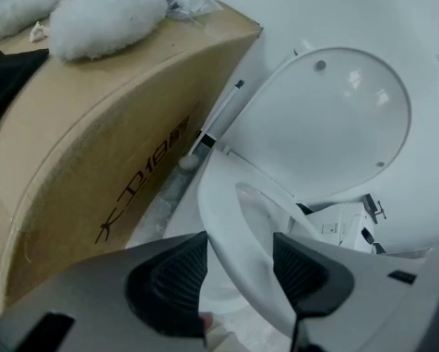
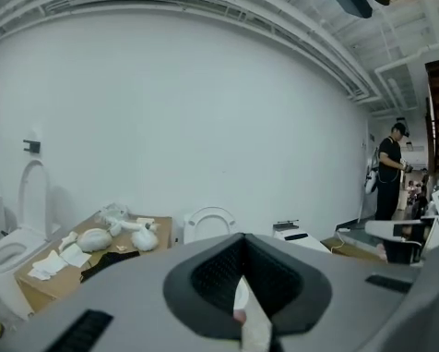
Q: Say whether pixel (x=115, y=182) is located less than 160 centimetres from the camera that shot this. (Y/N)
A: Y
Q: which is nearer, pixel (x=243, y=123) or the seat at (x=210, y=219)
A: the seat at (x=210, y=219)
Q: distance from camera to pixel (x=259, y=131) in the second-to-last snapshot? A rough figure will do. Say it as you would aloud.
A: twenty-nine centimetres
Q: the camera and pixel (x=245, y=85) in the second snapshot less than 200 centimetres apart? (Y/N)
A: Y
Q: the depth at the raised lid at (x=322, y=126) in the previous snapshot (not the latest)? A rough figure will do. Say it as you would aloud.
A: twenty-two centimetres
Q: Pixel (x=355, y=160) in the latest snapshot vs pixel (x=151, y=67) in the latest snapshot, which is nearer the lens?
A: pixel (x=151, y=67) in the latest snapshot
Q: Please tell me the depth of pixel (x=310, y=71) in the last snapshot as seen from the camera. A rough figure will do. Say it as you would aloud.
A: one hundred thirty centimetres
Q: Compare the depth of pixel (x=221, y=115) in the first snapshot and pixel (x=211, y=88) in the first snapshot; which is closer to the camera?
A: pixel (x=211, y=88) in the first snapshot
